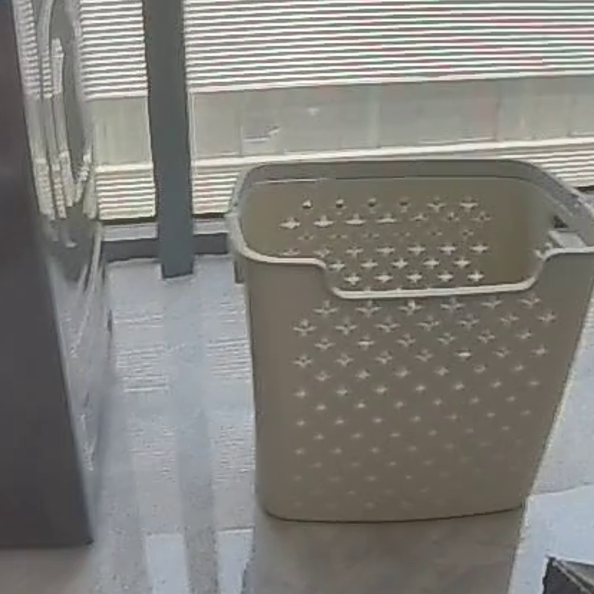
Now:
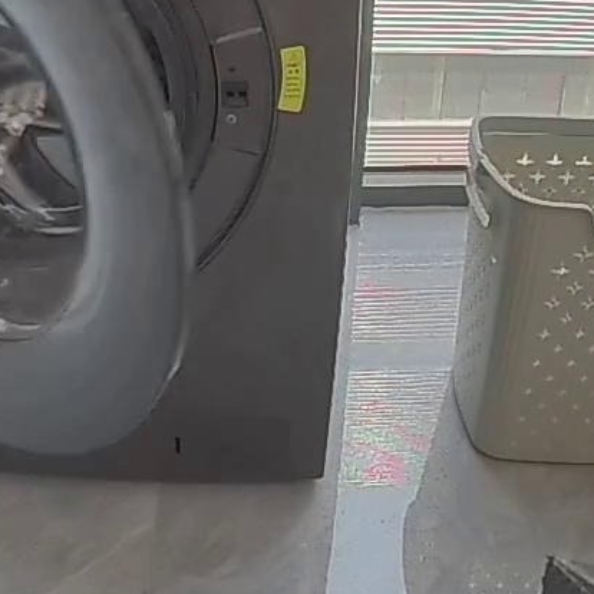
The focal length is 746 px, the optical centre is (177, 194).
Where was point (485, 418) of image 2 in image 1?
[265, 478]
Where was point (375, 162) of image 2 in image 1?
[215, 209]
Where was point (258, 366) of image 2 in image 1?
out of view
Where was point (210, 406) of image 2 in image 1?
out of view
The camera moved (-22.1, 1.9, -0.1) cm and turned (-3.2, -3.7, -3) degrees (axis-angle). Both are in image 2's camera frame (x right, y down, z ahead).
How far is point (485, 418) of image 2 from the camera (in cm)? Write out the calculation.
Match in image 1: (265, 478)
Lens distortion: too large to triangulate
Depth by eye ≈ 80.4 cm
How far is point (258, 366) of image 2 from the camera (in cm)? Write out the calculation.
Match in image 1: out of view, so can't triangulate
Depth by eye ≈ 72.5 cm
